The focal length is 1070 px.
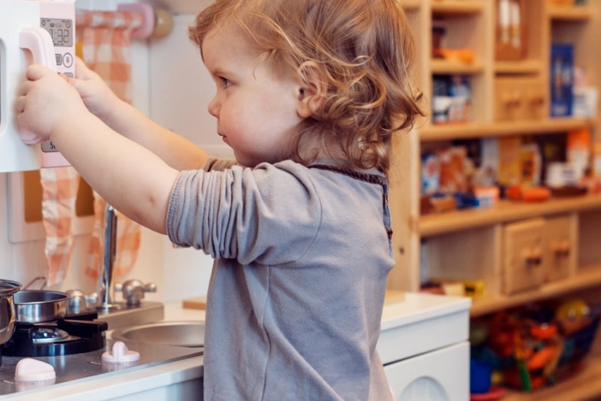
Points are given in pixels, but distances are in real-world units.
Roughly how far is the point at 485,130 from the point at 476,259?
30cm

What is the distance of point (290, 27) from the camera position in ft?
3.91

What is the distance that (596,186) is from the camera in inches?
115

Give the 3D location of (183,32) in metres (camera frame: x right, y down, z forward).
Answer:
(-0.21, -0.30, 1.89)

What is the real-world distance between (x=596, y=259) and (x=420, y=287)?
81cm

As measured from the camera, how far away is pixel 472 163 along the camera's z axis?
2767 millimetres

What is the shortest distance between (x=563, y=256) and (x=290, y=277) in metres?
1.72

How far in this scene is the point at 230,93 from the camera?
4.03ft

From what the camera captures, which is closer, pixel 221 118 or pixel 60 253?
pixel 221 118

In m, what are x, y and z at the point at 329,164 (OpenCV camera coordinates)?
(0.03, -0.04, 1.20)

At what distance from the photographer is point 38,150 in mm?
1289

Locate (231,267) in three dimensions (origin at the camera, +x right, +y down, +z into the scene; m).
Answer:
(-0.08, 0.08, 1.22)

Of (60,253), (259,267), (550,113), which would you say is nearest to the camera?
(259,267)

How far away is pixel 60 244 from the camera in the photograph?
1.68m

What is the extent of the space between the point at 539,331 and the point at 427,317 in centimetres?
102

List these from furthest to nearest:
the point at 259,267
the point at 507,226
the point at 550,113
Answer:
the point at 550,113 → the point at 507,226 → the point at 259,267

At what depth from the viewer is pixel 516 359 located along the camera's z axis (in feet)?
8.73

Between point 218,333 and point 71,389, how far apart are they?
7.1 inches

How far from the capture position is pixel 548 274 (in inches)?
106

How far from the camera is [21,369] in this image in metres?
1.18

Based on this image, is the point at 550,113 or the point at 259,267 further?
the point at 550,113

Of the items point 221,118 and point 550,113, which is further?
point 550,113

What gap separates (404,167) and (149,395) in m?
1.07
